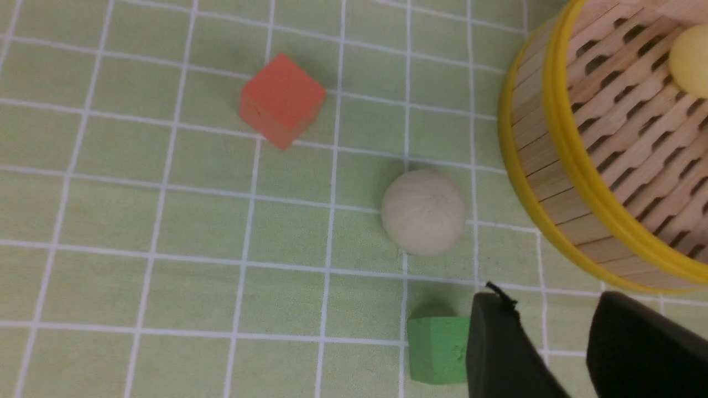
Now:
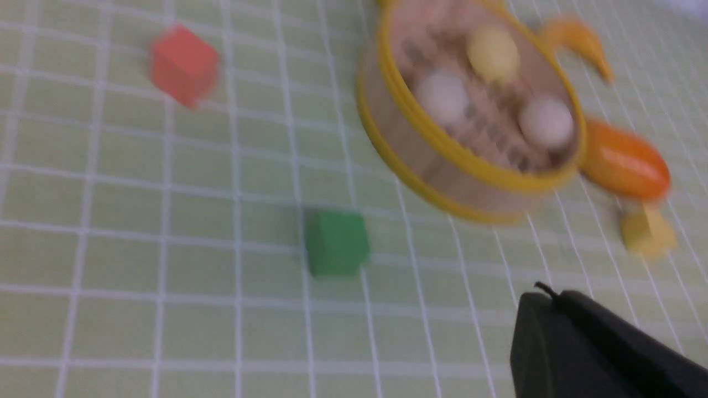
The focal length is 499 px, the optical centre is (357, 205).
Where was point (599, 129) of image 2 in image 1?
out of view
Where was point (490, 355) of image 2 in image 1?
out of view
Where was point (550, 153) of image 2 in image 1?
out of view
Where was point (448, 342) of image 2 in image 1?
out of view
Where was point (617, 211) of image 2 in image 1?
out of view
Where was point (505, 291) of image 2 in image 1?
out of view
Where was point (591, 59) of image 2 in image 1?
out of view
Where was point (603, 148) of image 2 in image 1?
out of view
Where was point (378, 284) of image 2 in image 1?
out of view
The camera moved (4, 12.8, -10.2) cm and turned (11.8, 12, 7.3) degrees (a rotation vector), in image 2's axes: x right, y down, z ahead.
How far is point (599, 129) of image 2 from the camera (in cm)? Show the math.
Same point in image 1: out of view, so can't triangulate
Depth by eye: about 53.8 cm
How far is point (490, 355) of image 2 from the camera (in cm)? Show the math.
Same point in image 1: out of view, so can't triangulate
Depth by eye: about 40.0 cm
